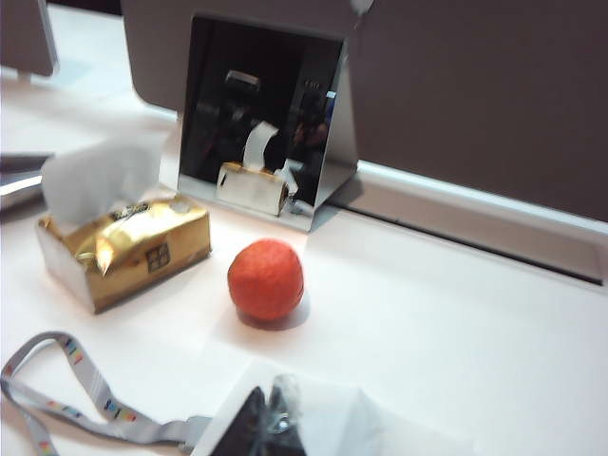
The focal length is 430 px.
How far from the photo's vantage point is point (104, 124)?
76.1cm

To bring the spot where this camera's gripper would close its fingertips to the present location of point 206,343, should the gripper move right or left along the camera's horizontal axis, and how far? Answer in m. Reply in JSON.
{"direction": "left", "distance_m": 0.081}

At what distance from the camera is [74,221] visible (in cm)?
39.5

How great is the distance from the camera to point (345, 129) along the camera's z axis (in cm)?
60.8

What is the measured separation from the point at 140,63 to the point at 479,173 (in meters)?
0.602

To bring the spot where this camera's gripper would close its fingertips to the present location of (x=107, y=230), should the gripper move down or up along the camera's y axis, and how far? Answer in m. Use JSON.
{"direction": "up", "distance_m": 0.034}

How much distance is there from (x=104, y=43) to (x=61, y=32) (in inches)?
6.88

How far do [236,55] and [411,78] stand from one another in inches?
9.66

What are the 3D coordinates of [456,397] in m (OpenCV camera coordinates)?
(0.122, 0.141, 0.359)

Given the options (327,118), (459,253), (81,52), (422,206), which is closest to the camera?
(327,118)

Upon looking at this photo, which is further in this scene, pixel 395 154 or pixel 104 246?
pixel 395 154

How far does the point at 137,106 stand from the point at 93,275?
574mm

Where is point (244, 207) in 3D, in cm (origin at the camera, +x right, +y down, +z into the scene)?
(-8.5, -2.5, 56.6)

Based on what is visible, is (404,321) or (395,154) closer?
(404,321)

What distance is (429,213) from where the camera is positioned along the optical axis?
61.6cm

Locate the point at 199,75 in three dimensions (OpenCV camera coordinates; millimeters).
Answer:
(-136, -187, 538)

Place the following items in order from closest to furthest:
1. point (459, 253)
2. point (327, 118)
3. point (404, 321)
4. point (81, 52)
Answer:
point (404, 321) → point (327, 118) → point (459, 253) → point (81, 52)

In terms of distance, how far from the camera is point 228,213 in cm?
56.4

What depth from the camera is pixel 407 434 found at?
1.068 ft

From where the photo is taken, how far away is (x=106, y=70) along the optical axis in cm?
102.4

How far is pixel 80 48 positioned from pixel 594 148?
1212 mm

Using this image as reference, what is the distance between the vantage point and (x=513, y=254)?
21.66 inches

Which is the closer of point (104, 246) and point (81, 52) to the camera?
point (104, 246)

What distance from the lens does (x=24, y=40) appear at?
84.9 centimetres

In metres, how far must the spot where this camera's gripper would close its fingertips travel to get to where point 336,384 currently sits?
0.279

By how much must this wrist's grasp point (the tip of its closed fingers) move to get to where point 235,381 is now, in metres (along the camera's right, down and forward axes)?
(-0.051, 0.088, 0.254)

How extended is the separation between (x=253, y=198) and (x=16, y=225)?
0.272 meters
